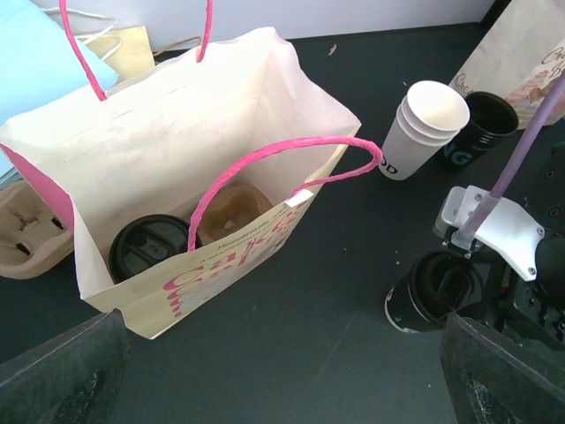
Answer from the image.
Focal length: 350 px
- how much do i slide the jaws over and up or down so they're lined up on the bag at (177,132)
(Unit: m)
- Left by 0.100 m and up by 0.003 m.
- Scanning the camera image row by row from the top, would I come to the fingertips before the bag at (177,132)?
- No.
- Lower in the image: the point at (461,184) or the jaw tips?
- The jaw tips.
